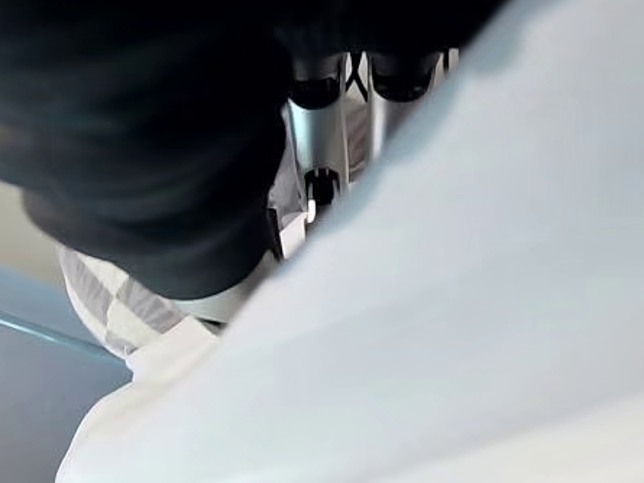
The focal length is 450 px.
In this picture, how far from the camera is the point at <460, 297>? Reply in plain English. Looks like 0.093 metres.
Between the point at <585, 434> and the point at <599, 187>, what's the distance? Reply in plain English. Around 0.051 metres, point to point.
Tell me the distance between the point at <614, 197> and the point at <520, 36>. Reply in plain English. 0.035 metres or so.
